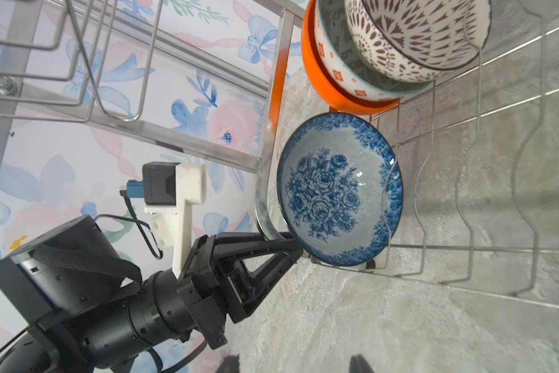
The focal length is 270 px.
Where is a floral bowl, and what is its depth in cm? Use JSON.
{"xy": [339, 168], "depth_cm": 25.5}
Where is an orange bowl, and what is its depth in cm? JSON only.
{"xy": [344, 103], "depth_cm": 23.3}
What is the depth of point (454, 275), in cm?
23.1
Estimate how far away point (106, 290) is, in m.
0.219
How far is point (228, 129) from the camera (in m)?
0.687
